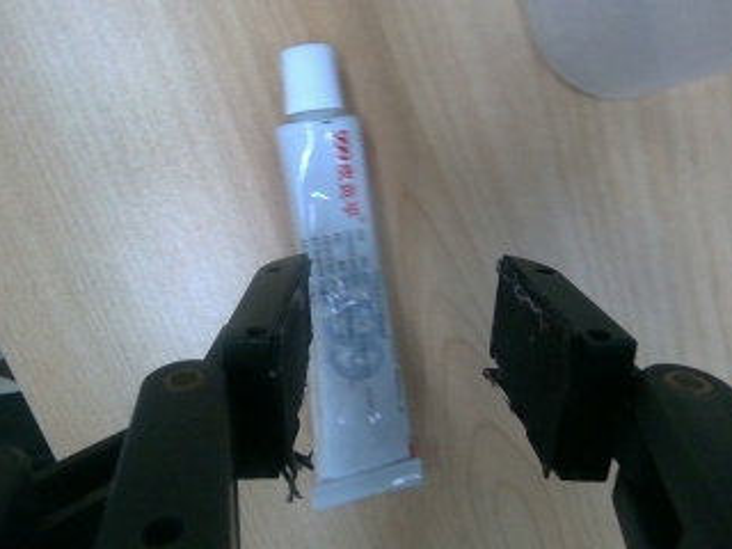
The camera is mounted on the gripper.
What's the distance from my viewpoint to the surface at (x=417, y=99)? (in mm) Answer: 140 millimetres
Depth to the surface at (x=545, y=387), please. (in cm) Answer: 8.1 centimetres
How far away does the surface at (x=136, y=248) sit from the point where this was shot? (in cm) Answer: 14.0 centimetres
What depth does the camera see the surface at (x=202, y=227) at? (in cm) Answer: 14.1 centimetres
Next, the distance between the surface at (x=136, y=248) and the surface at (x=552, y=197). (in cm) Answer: 12.2 centimetres
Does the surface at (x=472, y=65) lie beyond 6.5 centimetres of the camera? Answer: Yes
